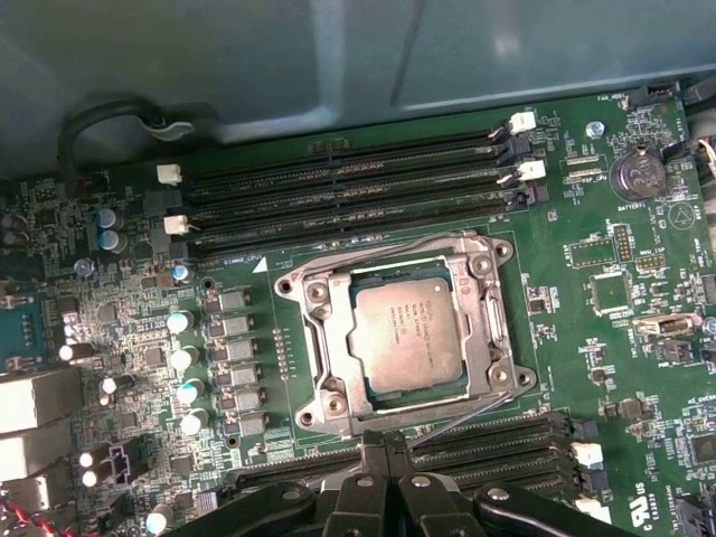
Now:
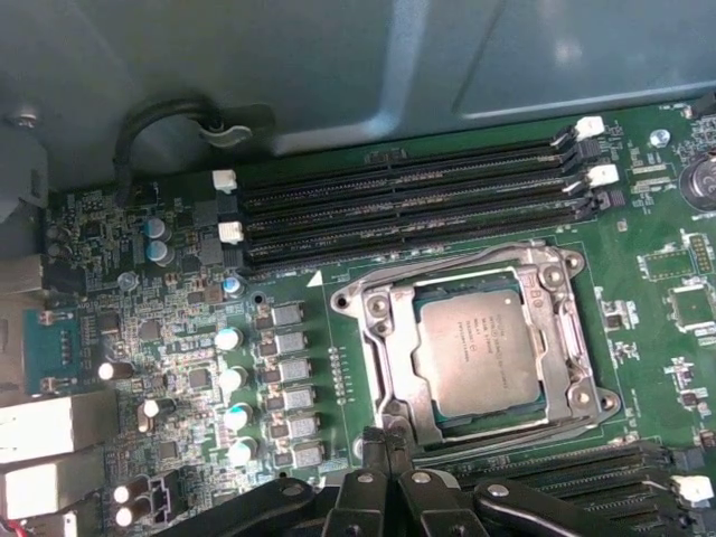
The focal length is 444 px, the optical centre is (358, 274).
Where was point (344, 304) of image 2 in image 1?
[287, 289]
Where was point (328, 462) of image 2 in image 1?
[271, 431]
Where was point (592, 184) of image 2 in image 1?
[521, 178]
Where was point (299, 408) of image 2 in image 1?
[245, 384]
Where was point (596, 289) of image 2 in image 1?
[523, 275]
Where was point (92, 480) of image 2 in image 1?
[60, 447]
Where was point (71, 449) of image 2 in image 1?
[35, 425]
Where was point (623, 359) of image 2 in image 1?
[543, 340]
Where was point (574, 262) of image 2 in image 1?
[504, 250]
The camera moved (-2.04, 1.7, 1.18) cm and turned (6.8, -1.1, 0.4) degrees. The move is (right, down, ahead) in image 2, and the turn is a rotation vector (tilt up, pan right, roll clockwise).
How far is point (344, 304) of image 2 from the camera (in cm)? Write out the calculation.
Match in image 1: (287, 289)
Lens distortion: small
Corrected for the turn = (287, 289) rotated by (-6.8, 1.1, -0.4) degrees = (295, 343)
Parallax in x = 295 − 344 = -49 px
Pixels from centre = 295 − 358 = -63 px
Depth = (focal length × move right − pixels from centre × move ahead) / parallax = (444 × (-2.04) − (-63) × 1.18) / (-49) = (-905.76 − (-74.34)) / (-49) = -831.42 / (-49) = 17.0 cm
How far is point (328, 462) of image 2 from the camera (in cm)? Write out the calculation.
Match in image 1: (271, 431)
Lens distortion: small
Corrected for the turn = (271, 431) rotated by (-6.8, 1.1, -0.4) degrees = (277, 493)
Parallax in x = 277 − 328 = -51 px
Pixels from centre = 277 − 358 = -81 px
Depth = (focal length × move right − pixels from centre × move ahead) / parallax = (444 × (-2.04) − (-81) × 1.18) / (-51) = (-905.76 − (-95.58)) / (-51) = -810.18 / (-51) = 15.9 cm
